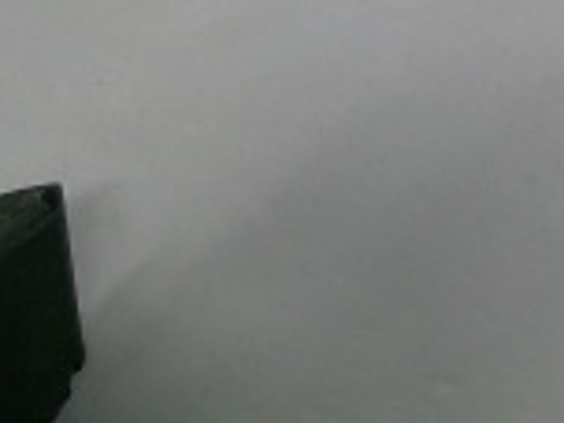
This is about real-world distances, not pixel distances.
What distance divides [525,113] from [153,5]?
57mm

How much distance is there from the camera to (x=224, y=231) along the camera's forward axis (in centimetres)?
10.7

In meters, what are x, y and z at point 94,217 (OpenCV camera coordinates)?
(-0.024, 0.001, 0.110)

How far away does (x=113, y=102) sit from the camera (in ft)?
0.383

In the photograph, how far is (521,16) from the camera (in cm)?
11.4

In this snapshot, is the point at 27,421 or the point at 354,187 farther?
the point at 354,187

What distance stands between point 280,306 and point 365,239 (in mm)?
14

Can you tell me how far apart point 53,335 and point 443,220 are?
0.049 metres

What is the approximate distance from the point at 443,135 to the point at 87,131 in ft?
0.161

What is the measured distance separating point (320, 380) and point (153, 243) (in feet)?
0.093

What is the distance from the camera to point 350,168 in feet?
0.354

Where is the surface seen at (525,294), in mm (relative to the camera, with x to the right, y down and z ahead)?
(30, 10, 98)

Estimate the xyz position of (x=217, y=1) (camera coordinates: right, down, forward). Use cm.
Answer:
(-0.9, -3.1, 12.1)

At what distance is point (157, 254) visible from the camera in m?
0.107

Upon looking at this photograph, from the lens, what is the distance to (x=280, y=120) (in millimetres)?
112

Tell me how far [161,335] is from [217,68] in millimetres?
39

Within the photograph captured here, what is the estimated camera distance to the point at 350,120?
0.364 feet

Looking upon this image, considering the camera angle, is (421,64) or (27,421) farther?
(421,64)

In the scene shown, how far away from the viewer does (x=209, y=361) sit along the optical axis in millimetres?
101

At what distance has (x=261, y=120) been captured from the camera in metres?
0.113
